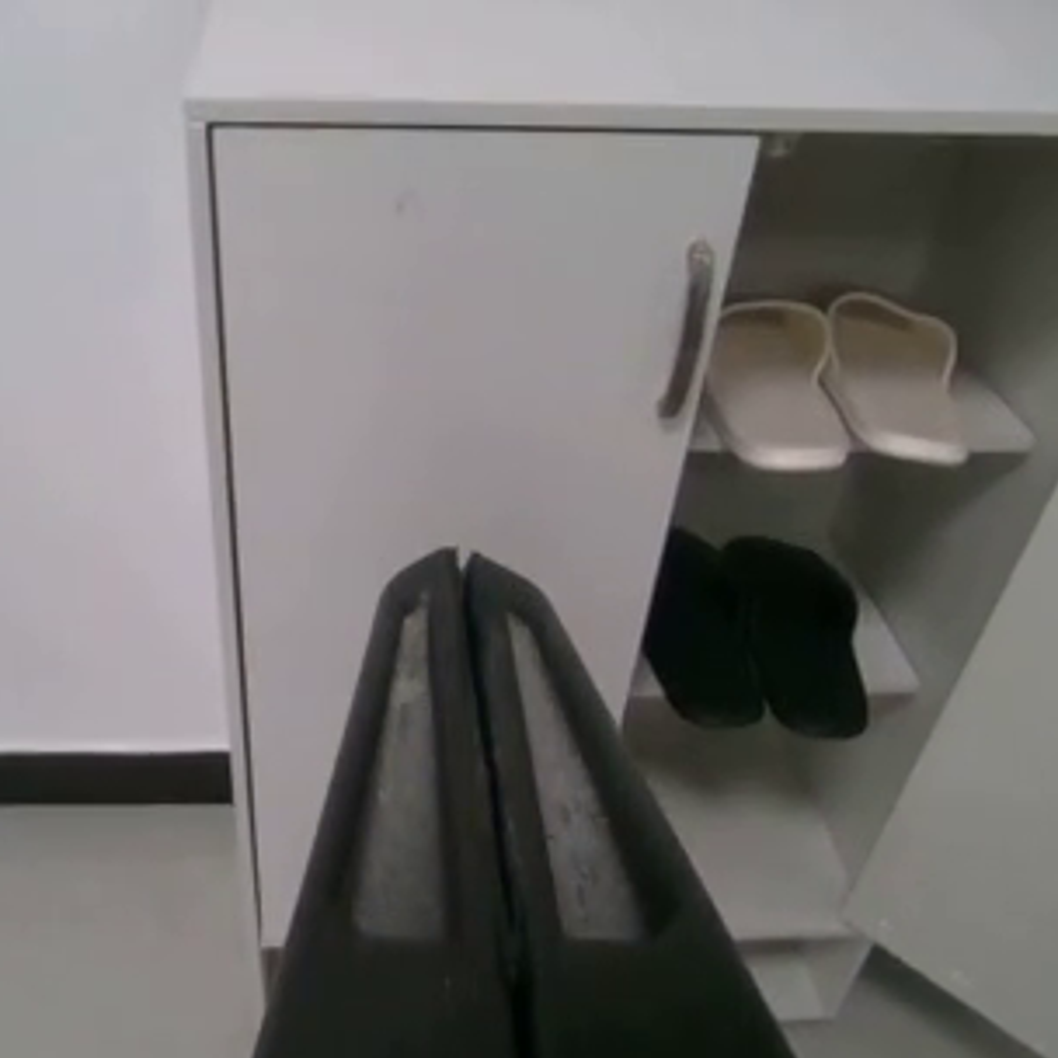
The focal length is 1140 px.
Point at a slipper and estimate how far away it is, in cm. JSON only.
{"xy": [795, 593], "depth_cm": 82.6}
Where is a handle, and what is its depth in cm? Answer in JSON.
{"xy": [701, 248], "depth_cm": 49.9}
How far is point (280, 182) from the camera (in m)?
0.46
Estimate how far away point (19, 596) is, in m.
0.95
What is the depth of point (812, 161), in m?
0.74
